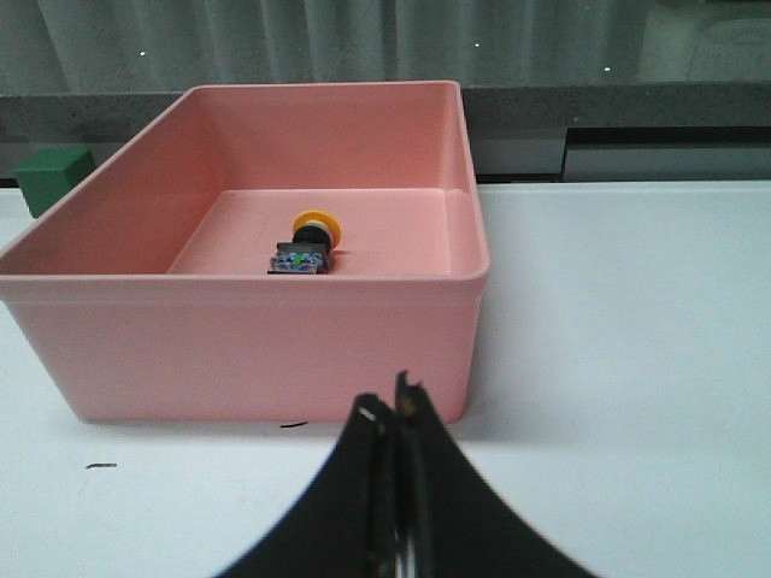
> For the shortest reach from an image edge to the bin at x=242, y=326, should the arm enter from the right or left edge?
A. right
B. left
B
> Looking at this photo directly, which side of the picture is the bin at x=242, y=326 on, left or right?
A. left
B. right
A
